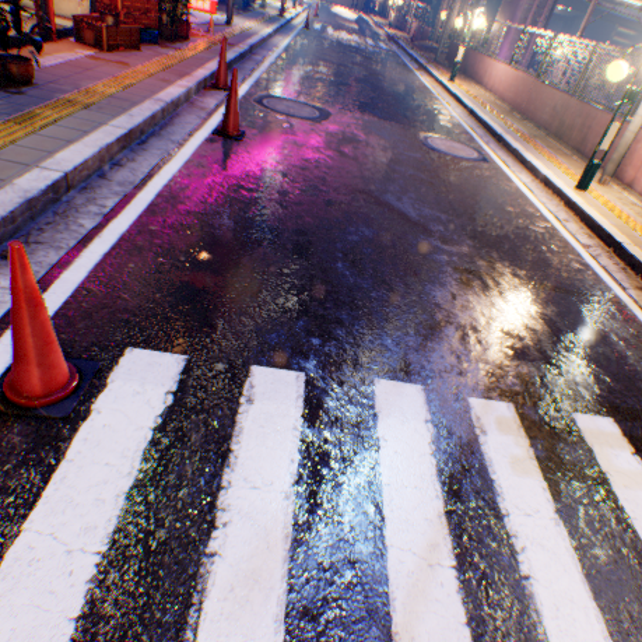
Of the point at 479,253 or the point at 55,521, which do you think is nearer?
the point at 55,521

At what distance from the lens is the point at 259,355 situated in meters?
2.95

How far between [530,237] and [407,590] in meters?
4.93

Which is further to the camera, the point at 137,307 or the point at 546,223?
the point at 546,223

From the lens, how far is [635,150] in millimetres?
8044

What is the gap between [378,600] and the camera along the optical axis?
6.37ft

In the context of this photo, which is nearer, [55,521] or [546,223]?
[55,521]

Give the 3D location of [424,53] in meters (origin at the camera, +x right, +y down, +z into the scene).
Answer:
(5.92, -15.20, 24.09)

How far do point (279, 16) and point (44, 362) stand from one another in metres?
23.8

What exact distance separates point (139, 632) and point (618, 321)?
462 cm

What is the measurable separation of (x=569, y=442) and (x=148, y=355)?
271cm

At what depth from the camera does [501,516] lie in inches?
92.2

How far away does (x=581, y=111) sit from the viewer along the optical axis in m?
9.97

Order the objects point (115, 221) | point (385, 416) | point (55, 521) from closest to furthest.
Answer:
point (55, 521), point (385, 416), point (115, 221)

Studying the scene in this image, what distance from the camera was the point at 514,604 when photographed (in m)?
2.01

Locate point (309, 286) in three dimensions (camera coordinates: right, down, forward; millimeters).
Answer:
(-76, -298, 3695)

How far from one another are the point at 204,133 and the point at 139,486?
204 inches

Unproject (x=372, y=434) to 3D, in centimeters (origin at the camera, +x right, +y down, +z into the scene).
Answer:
(31, 65, 262)

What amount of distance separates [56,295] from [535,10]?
74.6 feet

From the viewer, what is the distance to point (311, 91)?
9.85m

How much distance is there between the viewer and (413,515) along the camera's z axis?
7.43 feet

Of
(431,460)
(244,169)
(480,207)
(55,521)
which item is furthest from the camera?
(480,207)

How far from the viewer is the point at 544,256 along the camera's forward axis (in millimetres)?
5209
